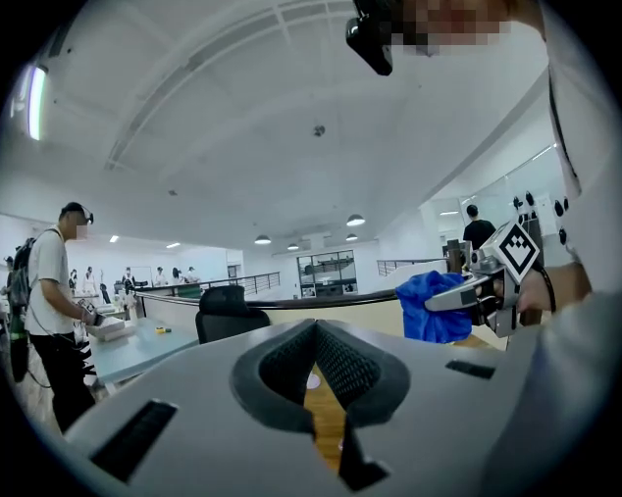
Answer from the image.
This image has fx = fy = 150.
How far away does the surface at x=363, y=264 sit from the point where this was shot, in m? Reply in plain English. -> Somewhere near 6.03 metres.
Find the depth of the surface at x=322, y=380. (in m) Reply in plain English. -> The camera is 0.51 metres from the surface at x=322, y=380.
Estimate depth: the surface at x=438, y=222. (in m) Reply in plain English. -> It's about 3.02 metres away.
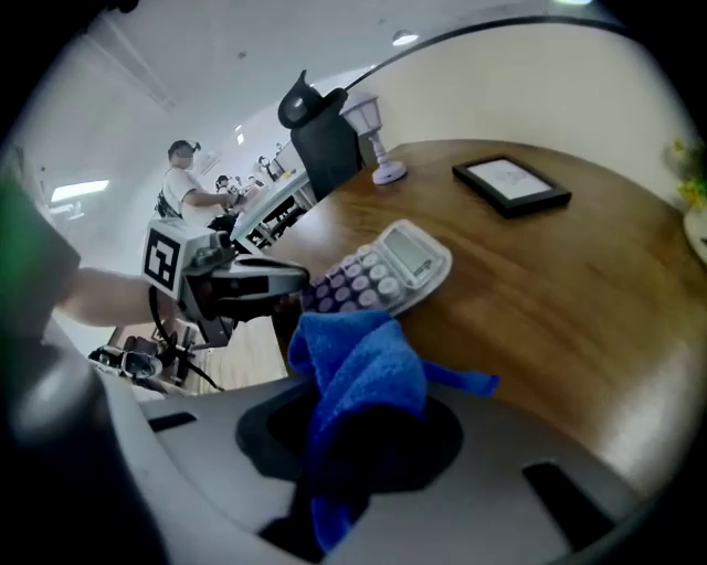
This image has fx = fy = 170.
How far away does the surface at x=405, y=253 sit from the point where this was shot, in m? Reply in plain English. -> Somewhere near 0.15 metres.
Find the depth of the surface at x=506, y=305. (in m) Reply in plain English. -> The camera is 0.11 metres from the surface at x=506, y=305.
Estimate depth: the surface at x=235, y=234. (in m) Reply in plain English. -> It's about 0.96 metres away.
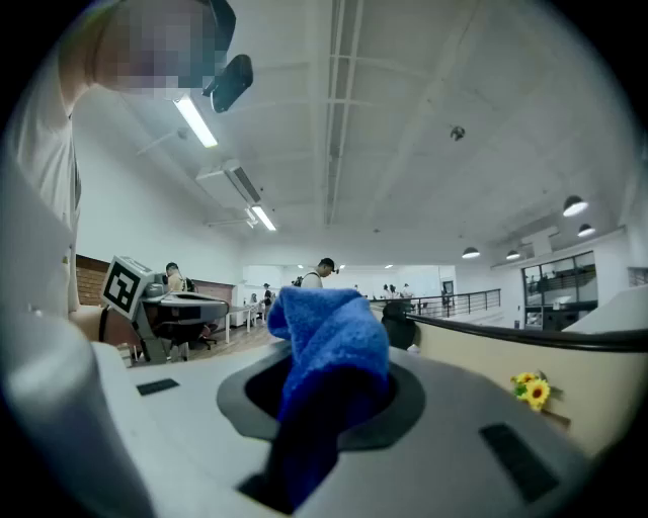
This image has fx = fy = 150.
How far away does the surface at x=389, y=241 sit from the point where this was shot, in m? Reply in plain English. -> Somewhere near 4.42 metres.
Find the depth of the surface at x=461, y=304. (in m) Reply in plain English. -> The camera is 4.36 metres from the surface at x=461, y=304.
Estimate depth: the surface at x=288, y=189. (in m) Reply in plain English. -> It's about 3.10 metres away.
